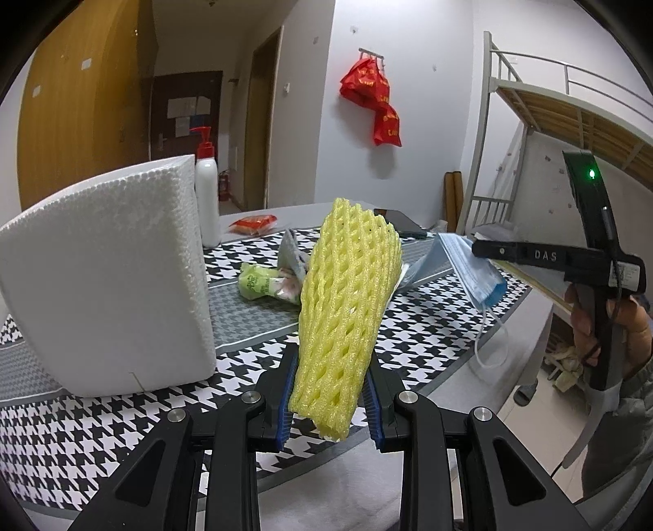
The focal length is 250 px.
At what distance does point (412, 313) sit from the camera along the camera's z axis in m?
0.28

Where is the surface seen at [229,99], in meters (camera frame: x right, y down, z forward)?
(-1.443, -2.683, 2.715)

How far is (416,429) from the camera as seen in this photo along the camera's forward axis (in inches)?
2.41

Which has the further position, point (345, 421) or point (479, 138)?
point (479, 138)

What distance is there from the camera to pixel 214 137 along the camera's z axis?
2.94 meters

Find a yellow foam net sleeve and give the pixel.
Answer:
[347, 298]

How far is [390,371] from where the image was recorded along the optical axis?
0.09 meters

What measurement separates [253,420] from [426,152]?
2.17 metres

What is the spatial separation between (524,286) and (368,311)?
1.503 feet

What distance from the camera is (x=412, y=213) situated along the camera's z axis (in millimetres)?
1998

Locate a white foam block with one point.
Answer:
[110,286]

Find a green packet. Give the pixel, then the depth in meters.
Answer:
(261,284), 0.263 meters

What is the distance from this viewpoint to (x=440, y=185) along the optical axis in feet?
6.65

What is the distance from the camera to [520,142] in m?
1.44

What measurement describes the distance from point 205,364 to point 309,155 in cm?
149.2

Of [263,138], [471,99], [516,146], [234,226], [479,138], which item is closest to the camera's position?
[234,226]

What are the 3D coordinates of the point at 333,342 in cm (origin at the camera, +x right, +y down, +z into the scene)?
(0.2, 2.1, 8.9)

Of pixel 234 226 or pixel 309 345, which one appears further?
pixel 234 226

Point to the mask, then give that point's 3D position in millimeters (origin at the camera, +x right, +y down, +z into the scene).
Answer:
[469,272], at (144, -12, 227)

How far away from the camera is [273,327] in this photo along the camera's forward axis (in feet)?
0.81

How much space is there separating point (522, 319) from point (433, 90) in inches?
79.95
